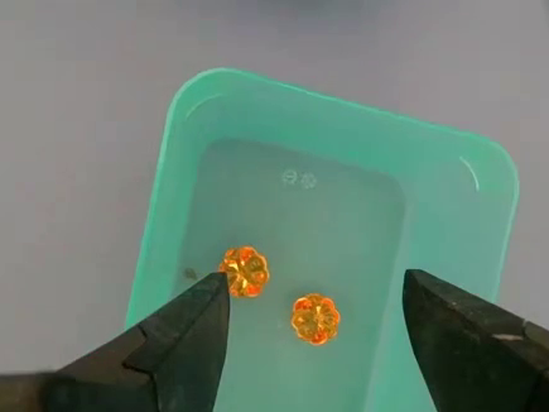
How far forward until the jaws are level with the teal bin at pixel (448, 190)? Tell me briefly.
Around 8.2 cm to go.
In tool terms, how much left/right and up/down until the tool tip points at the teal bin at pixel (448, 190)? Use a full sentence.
The move is 6.7 cm to the right and 0.7 cm up.
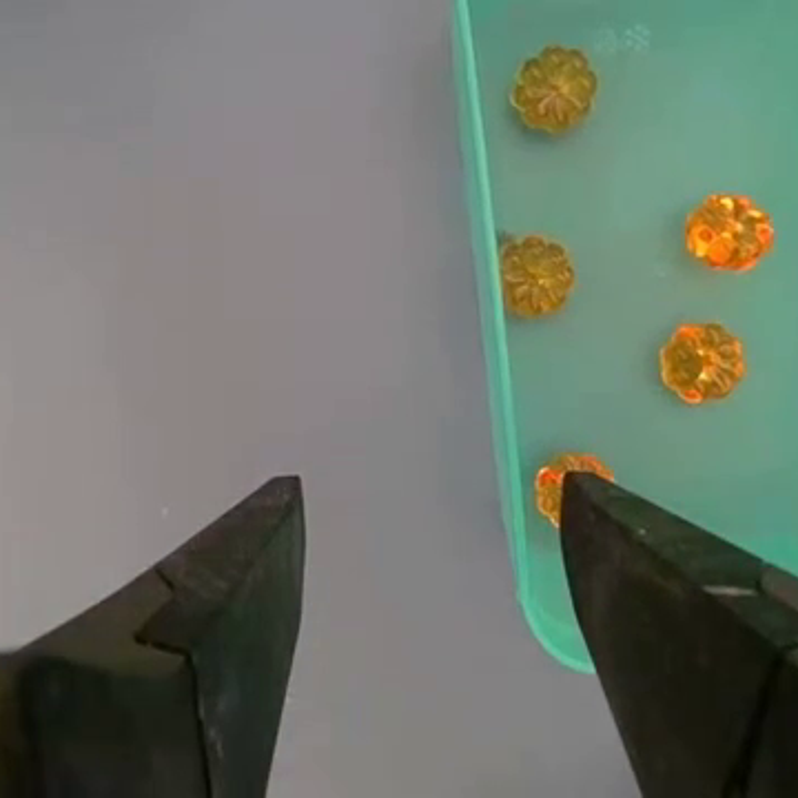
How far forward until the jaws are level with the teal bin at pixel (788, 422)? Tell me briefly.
Around 10.0 cm to go.
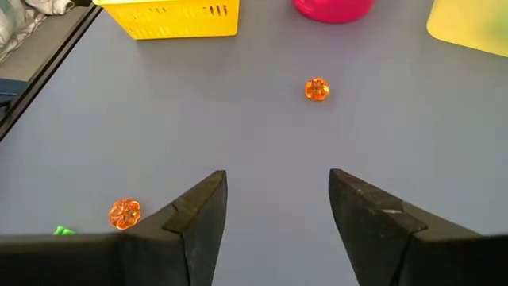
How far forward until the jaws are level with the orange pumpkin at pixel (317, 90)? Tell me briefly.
Around 15.6 cm to go.
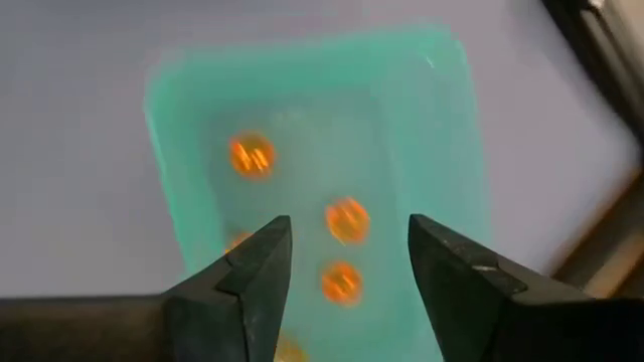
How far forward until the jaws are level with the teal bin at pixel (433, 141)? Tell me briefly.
Around 10.5 cm to go.
